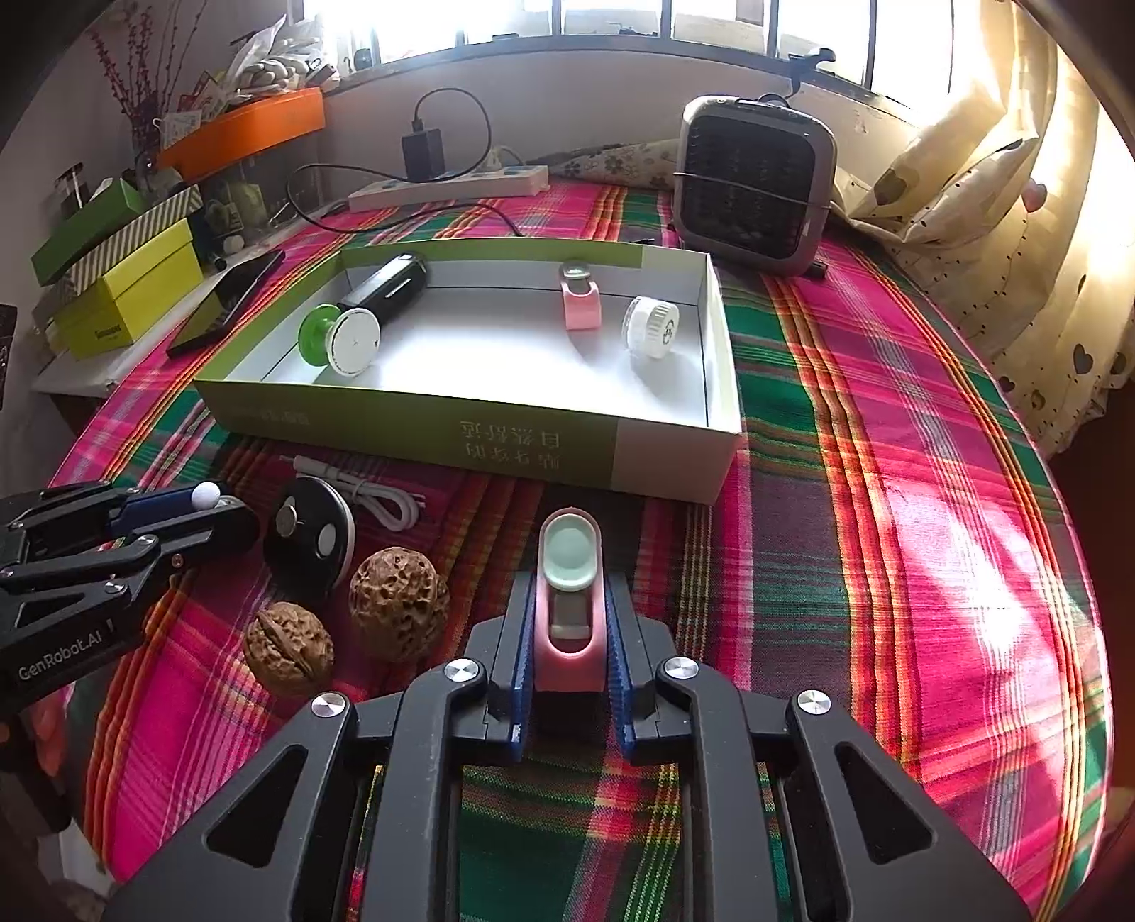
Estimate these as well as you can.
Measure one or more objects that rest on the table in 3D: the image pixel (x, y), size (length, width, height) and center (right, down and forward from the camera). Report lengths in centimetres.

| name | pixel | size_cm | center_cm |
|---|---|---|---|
| brown walnut | [399, 601] | [2.7, 2.4, 2.6] | [-4.5, 4.2, 10.9] |

